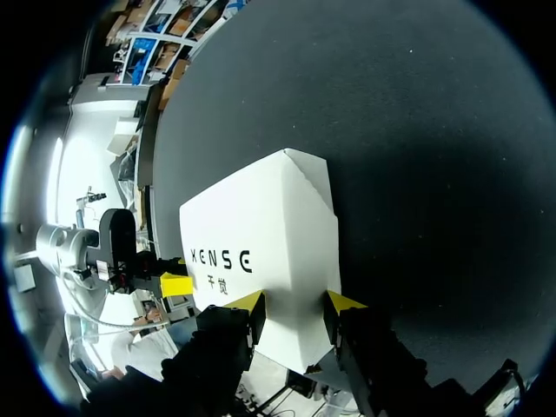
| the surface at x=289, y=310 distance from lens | 9.4 cm |
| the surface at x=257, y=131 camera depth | 16.5 cm |
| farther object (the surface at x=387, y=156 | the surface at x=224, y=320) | The surface at x=387, y=156 |
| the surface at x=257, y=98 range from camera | 16.2 cm |
